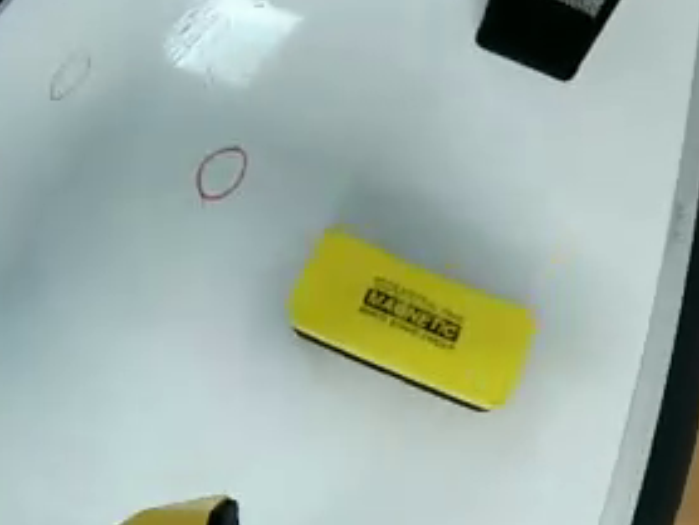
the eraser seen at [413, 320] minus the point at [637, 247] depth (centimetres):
-3.6
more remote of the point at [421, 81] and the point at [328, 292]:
point at [421, 81]
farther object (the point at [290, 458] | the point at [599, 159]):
point at [599, 159]
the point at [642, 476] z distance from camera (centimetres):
22.7
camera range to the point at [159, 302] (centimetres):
27.1
